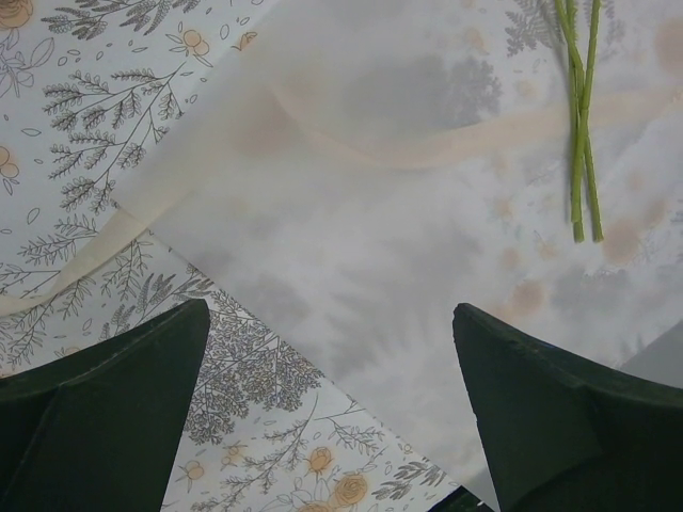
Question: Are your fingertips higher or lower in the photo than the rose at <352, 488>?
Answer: The fingertips are higher in the photo.

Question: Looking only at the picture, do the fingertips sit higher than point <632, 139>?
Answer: No.

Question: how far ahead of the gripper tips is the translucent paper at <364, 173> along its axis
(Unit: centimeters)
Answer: Approximately 16.2 cm.

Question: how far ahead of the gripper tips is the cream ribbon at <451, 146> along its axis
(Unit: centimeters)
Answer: Approximately 18.9 cm.

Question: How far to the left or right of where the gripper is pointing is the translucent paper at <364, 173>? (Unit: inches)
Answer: That's 0.9 in right.

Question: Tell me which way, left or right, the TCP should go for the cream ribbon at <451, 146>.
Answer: It's right for the cream ribbon at <451, 146>.

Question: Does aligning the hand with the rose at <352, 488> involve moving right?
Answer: yes

